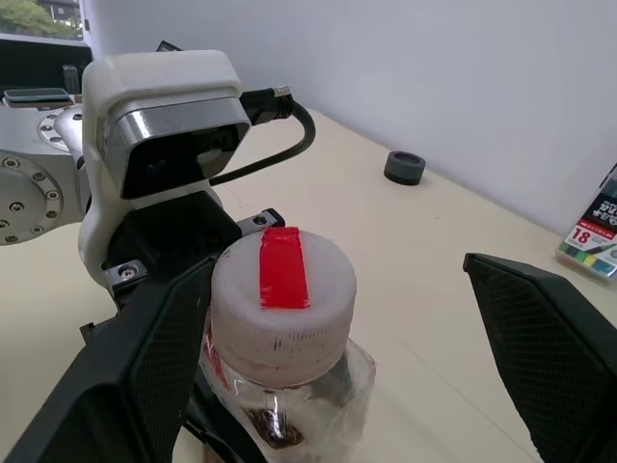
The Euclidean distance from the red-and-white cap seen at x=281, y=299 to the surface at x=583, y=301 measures 65 mm.
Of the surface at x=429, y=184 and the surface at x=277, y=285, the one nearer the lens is the surface at x=277, y=285.
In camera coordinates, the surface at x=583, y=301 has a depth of 72 mm.
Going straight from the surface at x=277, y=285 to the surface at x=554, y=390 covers 64 mm.
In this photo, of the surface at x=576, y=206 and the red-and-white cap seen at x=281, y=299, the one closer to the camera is the red-and-white cap seen at x=281, y=299.
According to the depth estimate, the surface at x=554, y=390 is 69 mm from the camera.
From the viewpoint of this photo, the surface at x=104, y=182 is 140 mm away.
